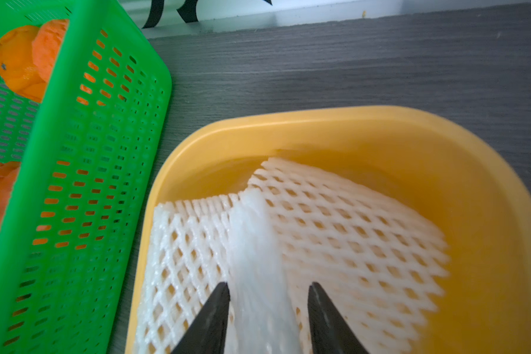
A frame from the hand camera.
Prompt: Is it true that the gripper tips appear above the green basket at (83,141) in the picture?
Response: No.

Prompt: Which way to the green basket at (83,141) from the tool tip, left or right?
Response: The answer is left.

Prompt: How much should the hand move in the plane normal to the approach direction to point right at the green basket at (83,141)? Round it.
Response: Go 12 cm left and 5 cm up.

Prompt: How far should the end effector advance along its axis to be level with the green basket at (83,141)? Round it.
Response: Approximately 5 cm.

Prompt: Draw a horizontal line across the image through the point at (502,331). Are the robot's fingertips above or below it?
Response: The robot's fingertips appear above the point at (502,331) in the image.

